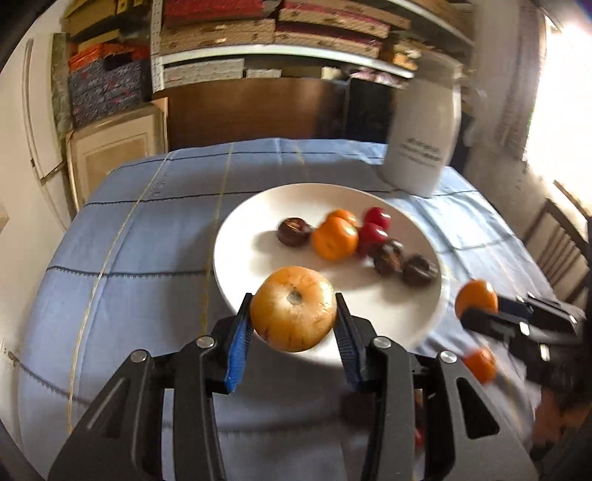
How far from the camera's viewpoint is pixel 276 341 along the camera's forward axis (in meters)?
0.09

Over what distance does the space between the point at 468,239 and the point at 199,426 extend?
444 millimetres

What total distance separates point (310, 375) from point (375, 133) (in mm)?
1196

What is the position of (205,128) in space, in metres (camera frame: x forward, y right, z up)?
(0.927, -0.416, 0.550)

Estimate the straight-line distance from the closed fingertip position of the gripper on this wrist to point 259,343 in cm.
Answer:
8.7

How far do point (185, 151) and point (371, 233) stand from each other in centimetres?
48.0

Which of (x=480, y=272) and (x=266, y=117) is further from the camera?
(x=266, y=117)

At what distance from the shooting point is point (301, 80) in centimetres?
88.0

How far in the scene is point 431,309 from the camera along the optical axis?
0.614ft

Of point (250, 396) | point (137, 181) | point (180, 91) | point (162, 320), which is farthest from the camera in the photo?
point (180, 91)

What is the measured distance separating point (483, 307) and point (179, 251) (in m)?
0.31

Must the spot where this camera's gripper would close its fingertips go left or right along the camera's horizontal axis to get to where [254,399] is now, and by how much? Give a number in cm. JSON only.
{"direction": "left", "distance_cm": 3.1}

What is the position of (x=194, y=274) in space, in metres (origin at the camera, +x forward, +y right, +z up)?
(0.238, -0.111, -0.035)

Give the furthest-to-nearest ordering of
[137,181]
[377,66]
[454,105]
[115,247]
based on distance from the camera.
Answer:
[377,66] → [137,181] → [454,105] → [115,247]

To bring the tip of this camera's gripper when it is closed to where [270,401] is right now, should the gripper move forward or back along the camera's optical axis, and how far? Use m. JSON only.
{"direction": "forward", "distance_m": 0.021}

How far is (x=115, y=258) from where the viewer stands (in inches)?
9.34

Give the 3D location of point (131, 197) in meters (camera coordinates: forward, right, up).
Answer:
(0.339, -0.299, 0.087)

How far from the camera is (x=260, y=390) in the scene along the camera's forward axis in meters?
0.16

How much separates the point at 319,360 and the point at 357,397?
0.197 ft

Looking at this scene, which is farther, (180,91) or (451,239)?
(180,91)

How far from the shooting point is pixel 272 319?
0.09 metres

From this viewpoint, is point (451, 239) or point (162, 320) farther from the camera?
point (451, 239)

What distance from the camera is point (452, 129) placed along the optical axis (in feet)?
1.03

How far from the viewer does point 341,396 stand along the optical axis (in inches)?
6.18

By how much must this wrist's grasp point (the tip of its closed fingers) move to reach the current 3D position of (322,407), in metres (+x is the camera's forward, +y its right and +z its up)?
(0.019, 0.025, -0.099)

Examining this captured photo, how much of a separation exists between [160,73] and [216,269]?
1.13 meters

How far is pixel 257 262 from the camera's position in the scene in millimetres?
247
